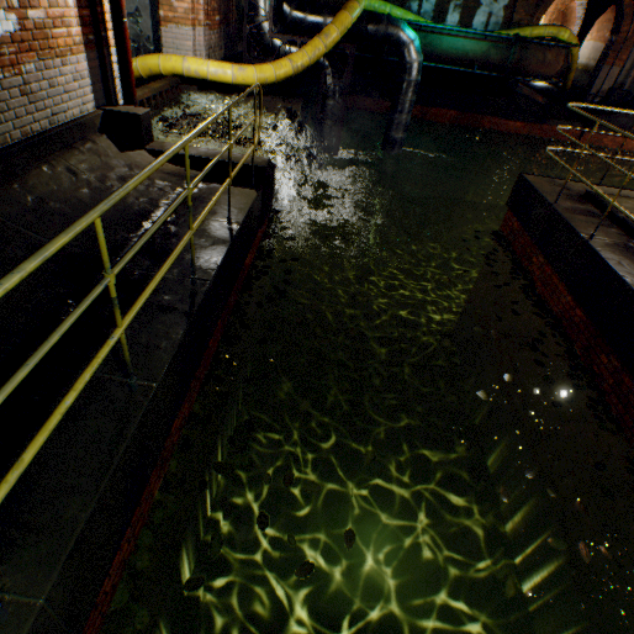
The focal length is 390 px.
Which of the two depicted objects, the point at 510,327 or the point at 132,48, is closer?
the point at 510,327

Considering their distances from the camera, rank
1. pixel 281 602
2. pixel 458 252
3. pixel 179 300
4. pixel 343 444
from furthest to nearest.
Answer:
pixel 458 252, pixel 343 444, pixel 281 602, pixel 179 300

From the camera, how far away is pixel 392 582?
661 cm

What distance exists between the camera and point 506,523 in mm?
6757

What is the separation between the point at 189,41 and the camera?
7.93m

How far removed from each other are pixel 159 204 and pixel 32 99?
5.35ft

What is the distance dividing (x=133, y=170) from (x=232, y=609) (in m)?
6.16

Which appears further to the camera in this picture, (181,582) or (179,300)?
(181,582)

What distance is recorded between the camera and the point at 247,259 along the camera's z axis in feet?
19.0

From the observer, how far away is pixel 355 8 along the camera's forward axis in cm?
904

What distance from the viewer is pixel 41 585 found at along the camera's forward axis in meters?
1.81

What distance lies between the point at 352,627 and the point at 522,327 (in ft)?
18.0

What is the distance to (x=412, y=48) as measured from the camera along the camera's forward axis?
397 inches

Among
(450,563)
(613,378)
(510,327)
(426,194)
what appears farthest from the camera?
(426,194)

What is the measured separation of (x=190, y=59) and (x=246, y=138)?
76.1 inches

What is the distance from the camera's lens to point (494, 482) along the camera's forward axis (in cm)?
731

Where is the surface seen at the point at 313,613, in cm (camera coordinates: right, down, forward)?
(-6, 441, 615)

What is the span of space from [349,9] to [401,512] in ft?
35.8

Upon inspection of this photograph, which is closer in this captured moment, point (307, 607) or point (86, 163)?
point (86, 163)

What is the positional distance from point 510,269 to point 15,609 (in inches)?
323

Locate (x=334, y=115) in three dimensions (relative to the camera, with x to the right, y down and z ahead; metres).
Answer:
(0.47, -5.46, 10.38)

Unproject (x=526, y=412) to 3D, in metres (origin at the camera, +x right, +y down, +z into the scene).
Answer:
(3.39, 1.53, 6.62)

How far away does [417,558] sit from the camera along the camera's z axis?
684cm
